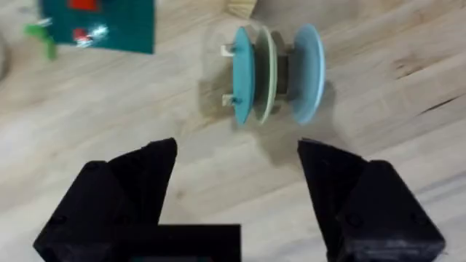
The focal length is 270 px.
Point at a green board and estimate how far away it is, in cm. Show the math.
Position in the image: (121, 20)
Opposite edges: (47, 26), (153, 26)
Apparent span = 153 − 47 = 106 px
Actual span ≈ 15.3 cm
Depth = focal length × actual span / apparent span = 270 × 15.3 / 106 = 39.0 cm
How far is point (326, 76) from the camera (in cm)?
37.8
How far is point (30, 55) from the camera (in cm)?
39.2
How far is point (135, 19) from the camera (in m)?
0.371
